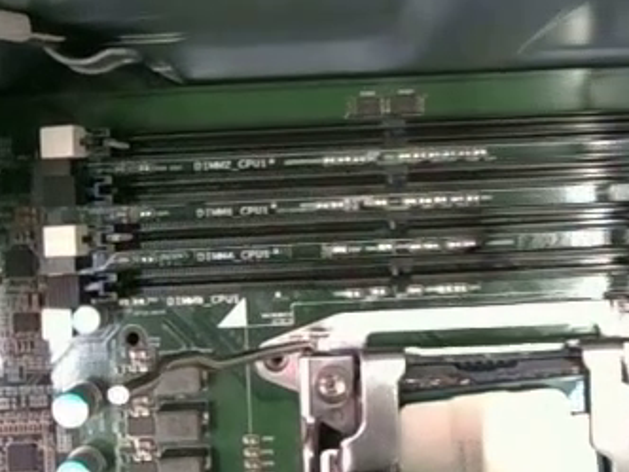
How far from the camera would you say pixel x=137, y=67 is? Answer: Around 16.1 centimetres.
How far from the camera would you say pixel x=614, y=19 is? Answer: Around 13.6 centimetres.
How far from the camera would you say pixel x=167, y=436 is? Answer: Around 16.6 centimetres.
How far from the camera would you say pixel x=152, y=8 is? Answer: Around 12.7 centimetres.
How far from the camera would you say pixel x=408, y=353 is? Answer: Around 17.0 centimetres.
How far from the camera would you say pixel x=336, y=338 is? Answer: Around 17.0 centimetres.
